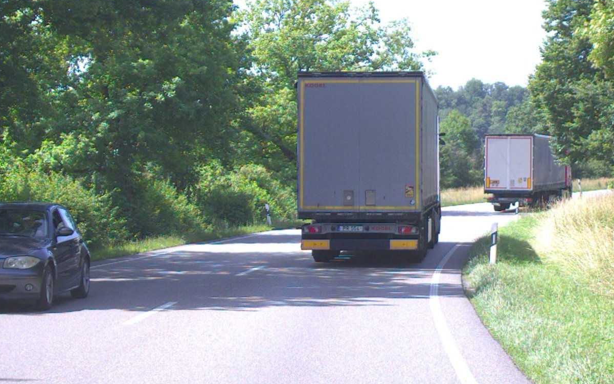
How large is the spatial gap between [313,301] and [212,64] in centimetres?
2827

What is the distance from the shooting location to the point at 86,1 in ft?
88.4

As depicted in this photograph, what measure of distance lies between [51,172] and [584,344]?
34272 millimetres

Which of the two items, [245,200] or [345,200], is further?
[245,200]

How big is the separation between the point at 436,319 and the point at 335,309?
6.61ft

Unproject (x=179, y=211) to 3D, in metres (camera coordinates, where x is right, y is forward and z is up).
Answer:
(-4.33, 59.47, -0.67)

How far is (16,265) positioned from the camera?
2365 cm

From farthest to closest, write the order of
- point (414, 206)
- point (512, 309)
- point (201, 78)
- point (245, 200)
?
1. point (245, 200)
2. point (201, 78)
3. point (414, 206)
4. point (512, 309)

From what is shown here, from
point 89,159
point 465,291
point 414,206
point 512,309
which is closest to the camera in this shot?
point 512,309

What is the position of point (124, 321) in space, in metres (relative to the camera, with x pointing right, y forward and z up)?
(-2.16, 20.80, -1.53)

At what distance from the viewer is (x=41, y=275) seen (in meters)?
23.4

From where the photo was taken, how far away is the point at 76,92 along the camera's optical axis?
52819mm

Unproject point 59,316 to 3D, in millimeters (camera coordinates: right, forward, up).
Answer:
(-3050, 21585, -1528)

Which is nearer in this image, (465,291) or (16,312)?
(16,312)

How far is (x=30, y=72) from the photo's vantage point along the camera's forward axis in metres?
37.9

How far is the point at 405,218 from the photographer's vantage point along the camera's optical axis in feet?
114

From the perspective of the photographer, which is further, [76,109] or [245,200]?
[245,200]

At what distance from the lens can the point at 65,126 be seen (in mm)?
52289

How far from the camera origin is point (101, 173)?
5768 cm

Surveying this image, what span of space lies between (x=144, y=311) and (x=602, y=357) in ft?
29.4

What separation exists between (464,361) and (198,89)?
37019mm

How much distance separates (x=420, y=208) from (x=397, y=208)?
45 cm

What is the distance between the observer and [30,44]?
41920 millimetres
